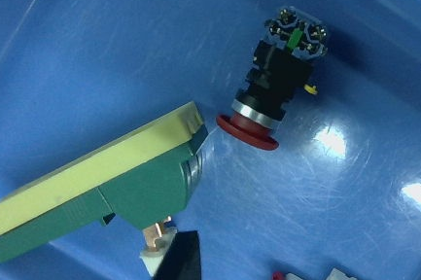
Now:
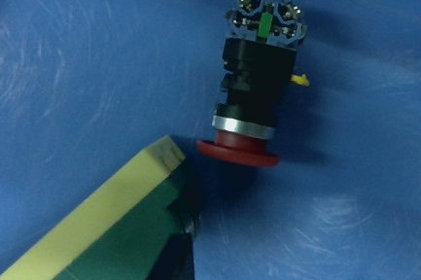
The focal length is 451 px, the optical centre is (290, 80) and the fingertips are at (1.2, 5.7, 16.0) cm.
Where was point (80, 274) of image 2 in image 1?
[105, 193]
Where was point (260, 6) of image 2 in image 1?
[294, 22]
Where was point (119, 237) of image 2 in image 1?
[140, 175]
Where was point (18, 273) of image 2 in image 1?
[59, 182]
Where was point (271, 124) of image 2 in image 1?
[277, 118]
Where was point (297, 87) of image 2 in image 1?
[306, 94]
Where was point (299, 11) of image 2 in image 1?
[325, 34]
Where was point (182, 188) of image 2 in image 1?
[196, 147]
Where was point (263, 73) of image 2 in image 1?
[282, 77]
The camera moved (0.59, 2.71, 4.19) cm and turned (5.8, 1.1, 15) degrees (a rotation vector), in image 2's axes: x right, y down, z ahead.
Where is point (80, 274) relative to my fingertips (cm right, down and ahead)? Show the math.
In image 1: (105, 193)
Lens distortion: small
With the camera's turn undone = (105, 193) rotated by (-5.8, -1.1, -15) degrees = (131, 291)
Disparity in x = 131 - 80 = 51 px
Pixels from centre = 131 - 290 = -159 px
Depth = (focal length * move right - pixels from centre * move ahead) / disparity = (451 * 0.59 - (-159) * 4.19) / 51 = (266.09 - (-666.21)) / 51 = 932.3 / 51 = 18.3 cm
Right of the camera = (x - centre x) * depth / focal length = (80 - 290) * 18.3 / 451 = -8.5 cm
Down from the camera = (y - centre y) * depth / focal length = (274 - 80) * 18.3 / 451 = 7.9 cm
From the fingertips = (right, down, depth) - fingertips = (-8.5, 7.9, 18.3) - (1.2, 5.7, 16.0) = (-9.7, 2.2, 2.3) cm
Between the fingers? no
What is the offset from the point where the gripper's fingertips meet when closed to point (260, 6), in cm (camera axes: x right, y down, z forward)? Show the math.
In image 1: (294, 22)
Lens distortion: small
With the camera's turn undone = (294, 22) rotated by (-5.8, -1.1, -15) degrees = (276, 69)
Disparity in y = 69 - 6 = 63 px
Pixels from centre = 69 - 80 = -11 px
Depth = (focal length * move down - pixels from centre * move ahead) / disparity = (451 * 2.71 - (-11) * 4.19) / 63 = (1222.21 - (-46.09)) / 63 = 1268.3 / 63 = 20.1 cm
Right of the camera = (x - centre x) * depth / focal length = (260 - 290) * 20.1 / 451 = -1.3 cm
Down from the camera = (y - centre y) * depth / focal length = (6 - 80) * 20.1 / 451 = -3.3 cm
From the fingertips = (right, down, depth) - fingertips = (-1.3, -3.3, 20.1) - (1.2, 5.7, 16.0) = (-2.5, -9.0, 4.1) cm
Between the fingers? no
